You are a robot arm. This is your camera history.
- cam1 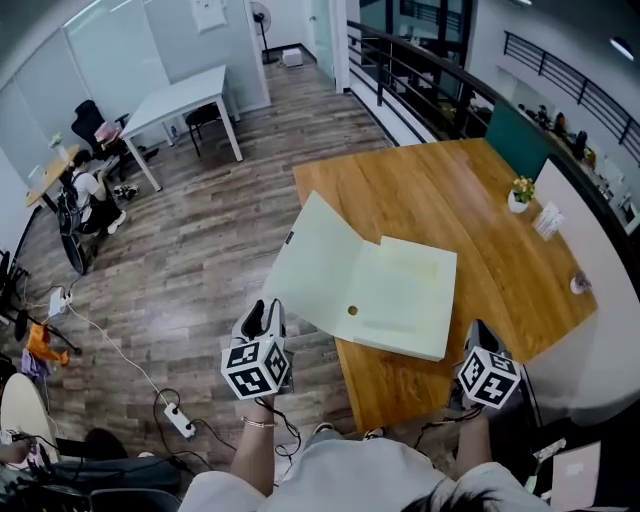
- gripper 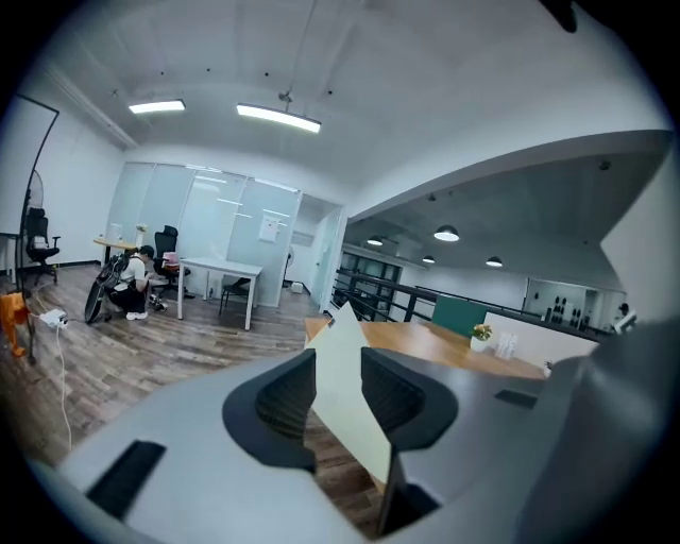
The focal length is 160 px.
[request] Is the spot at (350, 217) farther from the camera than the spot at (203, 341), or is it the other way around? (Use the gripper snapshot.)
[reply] the spot at (350, 217)
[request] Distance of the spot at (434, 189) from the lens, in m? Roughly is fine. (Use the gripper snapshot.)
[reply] ~1.6 m
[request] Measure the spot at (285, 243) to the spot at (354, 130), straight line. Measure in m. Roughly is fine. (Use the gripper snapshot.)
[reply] ~2.5 m
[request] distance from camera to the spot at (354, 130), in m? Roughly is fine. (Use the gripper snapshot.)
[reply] ~2.3 m
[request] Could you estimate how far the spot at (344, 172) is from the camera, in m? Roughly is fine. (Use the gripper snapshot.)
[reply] ~3.2 m
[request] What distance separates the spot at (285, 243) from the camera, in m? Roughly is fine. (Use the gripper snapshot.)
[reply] ~3.0 m
